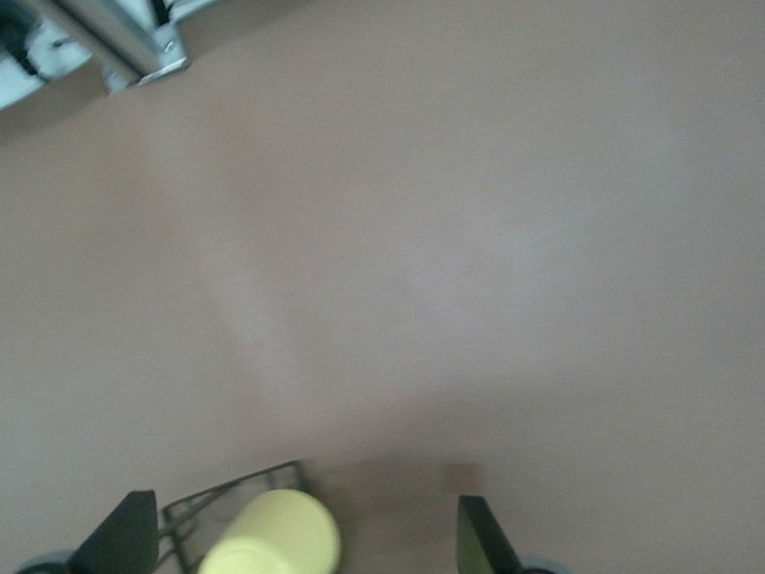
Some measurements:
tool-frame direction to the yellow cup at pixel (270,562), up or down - down
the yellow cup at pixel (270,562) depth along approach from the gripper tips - 10.8 cm
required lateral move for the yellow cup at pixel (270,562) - left
